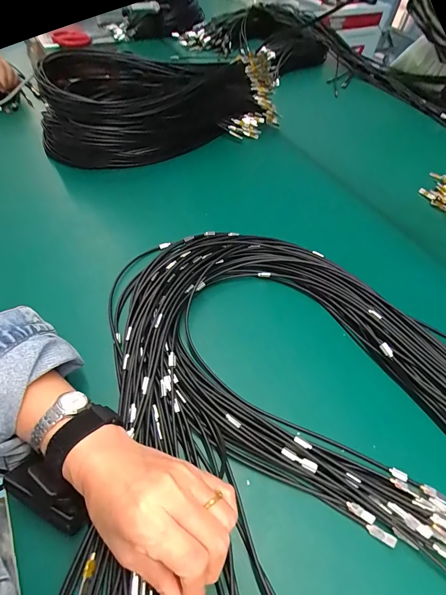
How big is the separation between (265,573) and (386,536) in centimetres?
10.9

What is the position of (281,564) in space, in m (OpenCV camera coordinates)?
(0.048, 0.220, 0.262)

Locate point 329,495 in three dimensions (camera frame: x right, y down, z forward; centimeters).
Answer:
(9.7, 18.0, 28.8)

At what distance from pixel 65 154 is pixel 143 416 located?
530 millimetres

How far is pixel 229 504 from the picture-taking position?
21.4cm

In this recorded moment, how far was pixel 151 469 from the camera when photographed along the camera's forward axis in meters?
0.216

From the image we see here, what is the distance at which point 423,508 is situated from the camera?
0.903 ft

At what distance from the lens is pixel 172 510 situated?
0.627 ft

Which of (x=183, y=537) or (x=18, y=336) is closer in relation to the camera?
(x=183, y=537)

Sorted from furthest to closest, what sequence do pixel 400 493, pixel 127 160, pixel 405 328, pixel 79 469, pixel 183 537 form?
pixel 127 160 → pixel 405 328 → pixel 400 493 → pixel 79 469 → pixel 183 537

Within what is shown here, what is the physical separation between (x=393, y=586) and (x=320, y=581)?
0.194 ft

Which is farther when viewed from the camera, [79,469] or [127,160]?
[127,160]

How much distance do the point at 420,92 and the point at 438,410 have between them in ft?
3.298

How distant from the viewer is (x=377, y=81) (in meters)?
0.992

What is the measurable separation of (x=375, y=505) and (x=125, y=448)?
0.224 m

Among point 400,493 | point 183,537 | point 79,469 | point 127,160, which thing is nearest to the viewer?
point 183,537

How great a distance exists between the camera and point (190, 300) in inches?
15.91

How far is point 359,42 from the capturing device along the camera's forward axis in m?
1.720

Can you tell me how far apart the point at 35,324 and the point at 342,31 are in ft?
6.823

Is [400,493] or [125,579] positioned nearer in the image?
[125,579]

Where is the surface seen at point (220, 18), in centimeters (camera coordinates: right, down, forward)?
(-0.7, -91.7, 104.1)

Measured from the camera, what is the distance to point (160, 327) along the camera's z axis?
1.190 ft

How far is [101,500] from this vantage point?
209mm
